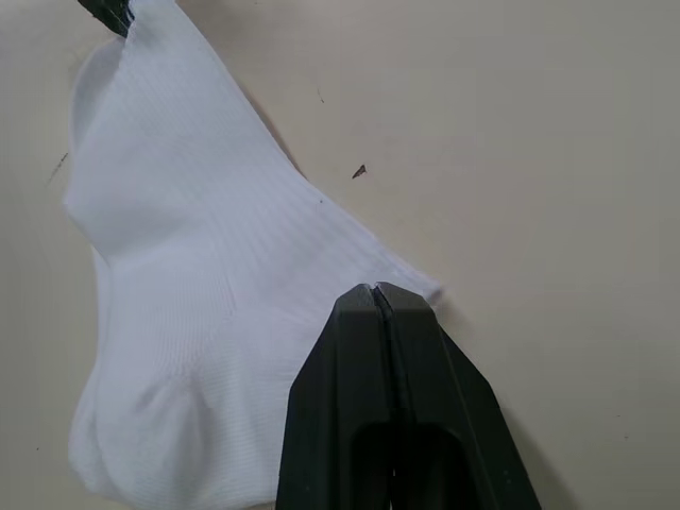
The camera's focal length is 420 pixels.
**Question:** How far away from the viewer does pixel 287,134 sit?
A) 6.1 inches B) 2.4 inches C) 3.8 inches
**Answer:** A

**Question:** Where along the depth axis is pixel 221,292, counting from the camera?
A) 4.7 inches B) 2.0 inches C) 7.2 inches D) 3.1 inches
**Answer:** A

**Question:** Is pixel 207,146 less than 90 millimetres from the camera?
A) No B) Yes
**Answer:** A

